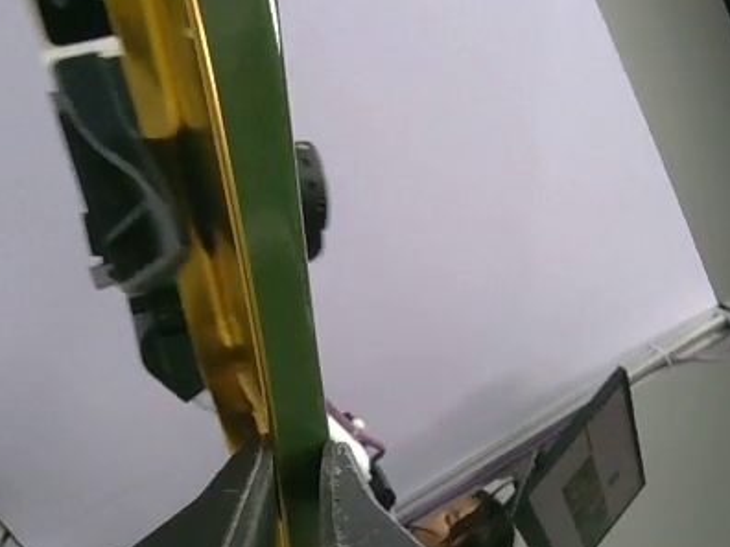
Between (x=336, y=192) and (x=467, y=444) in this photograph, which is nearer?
(x=336, y=192)

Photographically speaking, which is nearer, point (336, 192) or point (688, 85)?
point (336, 192)

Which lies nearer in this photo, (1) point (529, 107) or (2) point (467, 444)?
(1) point (529, 107)

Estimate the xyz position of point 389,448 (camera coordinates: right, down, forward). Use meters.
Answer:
(0.030, 0.216, 0.874)

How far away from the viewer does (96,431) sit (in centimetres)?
84.3

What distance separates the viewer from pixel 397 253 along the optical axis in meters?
0.83

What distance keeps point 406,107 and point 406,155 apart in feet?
0.17

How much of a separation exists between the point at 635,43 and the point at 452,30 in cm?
161.0

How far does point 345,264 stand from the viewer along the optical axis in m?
0.82

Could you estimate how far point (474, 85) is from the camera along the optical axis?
2.649 feet

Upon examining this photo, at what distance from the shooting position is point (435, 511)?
89.5 cm

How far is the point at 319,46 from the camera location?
0.77 m

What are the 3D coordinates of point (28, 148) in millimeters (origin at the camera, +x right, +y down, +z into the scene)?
(-364, -135, 771)

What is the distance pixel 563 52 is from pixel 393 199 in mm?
246

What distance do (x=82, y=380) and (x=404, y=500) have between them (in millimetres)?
421

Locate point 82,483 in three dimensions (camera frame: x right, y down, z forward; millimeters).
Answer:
(-348, 258, 851)

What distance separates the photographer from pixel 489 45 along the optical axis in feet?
2.63

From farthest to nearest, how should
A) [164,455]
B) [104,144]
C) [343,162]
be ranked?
[164,455] → [343,162] → [104,144]

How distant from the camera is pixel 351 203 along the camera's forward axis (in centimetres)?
80.9

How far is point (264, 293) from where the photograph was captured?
113 millimetres

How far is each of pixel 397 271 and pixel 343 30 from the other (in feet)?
0.88

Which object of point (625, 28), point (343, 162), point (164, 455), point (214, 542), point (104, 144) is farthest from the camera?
point (625, 28)

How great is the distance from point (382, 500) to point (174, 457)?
1.302 feet
